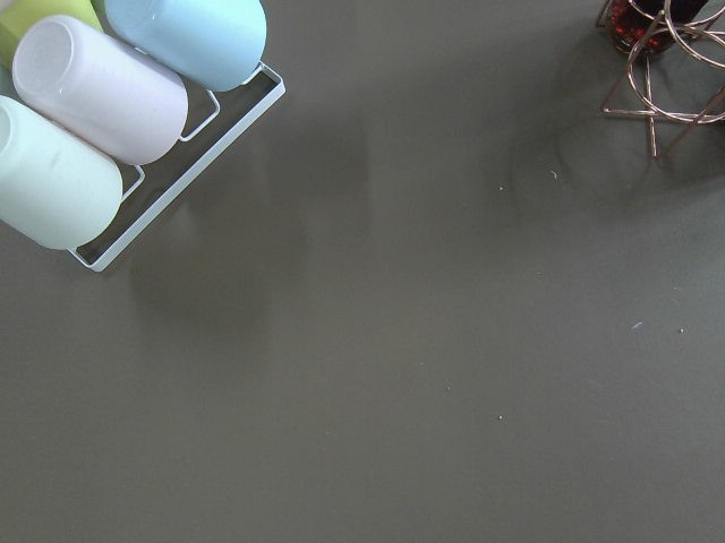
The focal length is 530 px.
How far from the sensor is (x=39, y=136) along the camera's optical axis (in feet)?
0.983

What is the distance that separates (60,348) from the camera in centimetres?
41.4

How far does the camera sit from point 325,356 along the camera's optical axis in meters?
0.404

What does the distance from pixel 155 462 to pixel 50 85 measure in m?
0.263

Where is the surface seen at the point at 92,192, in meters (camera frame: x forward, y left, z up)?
(0.333, 0.171, 0.052)

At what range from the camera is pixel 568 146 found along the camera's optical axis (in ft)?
1.461

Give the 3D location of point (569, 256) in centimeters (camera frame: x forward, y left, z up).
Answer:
(41.8, -16.4, 1.5)

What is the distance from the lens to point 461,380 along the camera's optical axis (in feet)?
1.295

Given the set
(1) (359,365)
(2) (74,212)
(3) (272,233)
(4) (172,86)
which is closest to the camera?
(2) (74,212)

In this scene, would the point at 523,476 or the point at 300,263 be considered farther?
the point at 300,263

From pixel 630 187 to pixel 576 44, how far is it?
0.473ft

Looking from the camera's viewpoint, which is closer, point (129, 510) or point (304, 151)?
point (129, 510)

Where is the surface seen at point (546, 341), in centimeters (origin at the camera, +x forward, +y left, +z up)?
(40.0, -13.9, -5.1)

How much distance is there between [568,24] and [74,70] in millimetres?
411

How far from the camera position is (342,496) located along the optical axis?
0.375 m

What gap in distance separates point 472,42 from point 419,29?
50mm

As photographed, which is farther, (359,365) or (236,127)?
(236,127)

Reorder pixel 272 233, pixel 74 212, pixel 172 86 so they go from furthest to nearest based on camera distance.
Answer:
pixel 272 233 → pixel 172 86 → pixel 74 212

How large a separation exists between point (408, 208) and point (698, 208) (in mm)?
234

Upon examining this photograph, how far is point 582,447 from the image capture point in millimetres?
378

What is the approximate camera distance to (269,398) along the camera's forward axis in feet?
1.302

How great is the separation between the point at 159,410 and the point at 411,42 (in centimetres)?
38.1

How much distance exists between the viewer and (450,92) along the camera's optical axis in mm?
465
